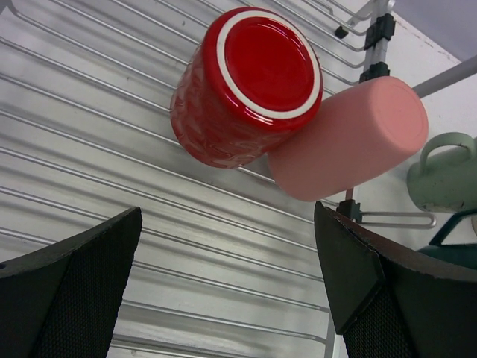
Would the red cup seen at (247, 86) have to shift right in the image to move horizontally toward the pink cup seen at (346, 138)?
Answer: yes
Scanning the image column by column from left to right, which do you reach first, the red cup seen at (247, 86) or the pink cup seen at (346, 138)?
Answer: the red cup
